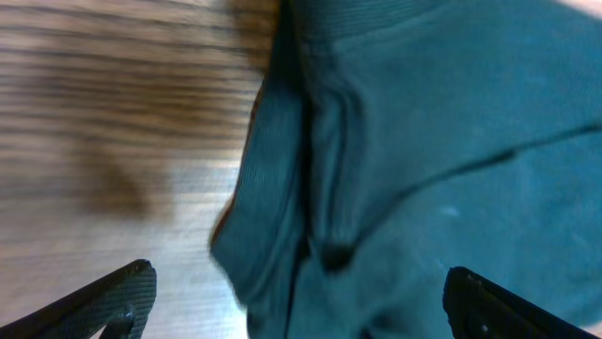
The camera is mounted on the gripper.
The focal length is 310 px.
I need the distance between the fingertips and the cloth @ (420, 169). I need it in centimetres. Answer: 6.7
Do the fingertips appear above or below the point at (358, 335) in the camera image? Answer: above
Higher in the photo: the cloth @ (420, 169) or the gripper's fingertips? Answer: the cloth @ (420, 169)
